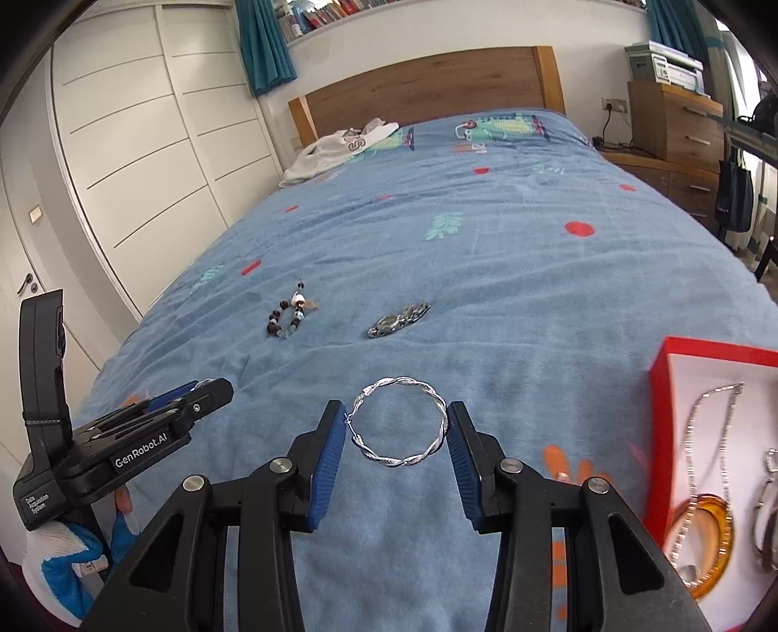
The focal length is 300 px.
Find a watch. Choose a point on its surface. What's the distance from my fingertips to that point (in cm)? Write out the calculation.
Where the fingertips would meet: at (398, 414), depth ≈ 12.9 cm
Watch: at (399, 320), depth ≈ 28.7 cm
Ahead = object depth − fingertip depth = 28.7 − 12.9 = 15.8 cm
Right of the fingertips ≈ 0.2 cm
Down from the fingertips ≈ -4.7 cm
Total distance = √(ahead² + right² + down²) = √(15.8² + 0.2² + (-4.7)²) = 16.5 cm
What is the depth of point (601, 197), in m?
0.415
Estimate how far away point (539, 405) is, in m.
0.183
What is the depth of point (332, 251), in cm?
45.0
